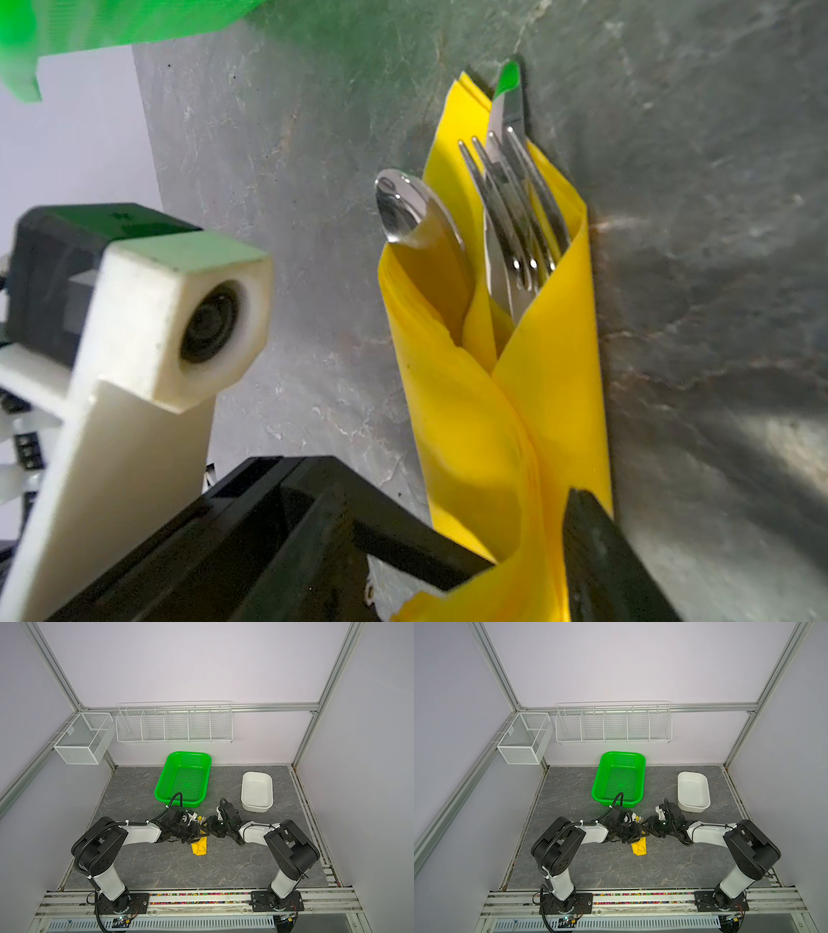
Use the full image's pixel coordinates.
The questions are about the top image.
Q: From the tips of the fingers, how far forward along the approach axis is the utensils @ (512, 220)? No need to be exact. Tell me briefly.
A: The utensils @ (512, 220) is 5 cm ahead.
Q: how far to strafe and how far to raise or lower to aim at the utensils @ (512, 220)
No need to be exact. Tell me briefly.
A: Roughly 2 cm right and 4 cm up.
